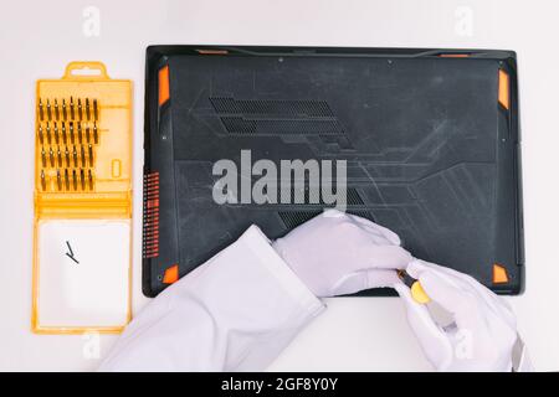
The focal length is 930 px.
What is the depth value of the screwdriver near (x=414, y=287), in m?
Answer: 0.878
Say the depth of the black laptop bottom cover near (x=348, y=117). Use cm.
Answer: 95.8
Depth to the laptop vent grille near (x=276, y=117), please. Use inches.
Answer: 37.7
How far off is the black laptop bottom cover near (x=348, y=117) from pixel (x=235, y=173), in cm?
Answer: 13.0
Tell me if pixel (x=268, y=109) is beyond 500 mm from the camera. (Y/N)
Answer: Y
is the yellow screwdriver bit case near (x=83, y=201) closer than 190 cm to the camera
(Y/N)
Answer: Y
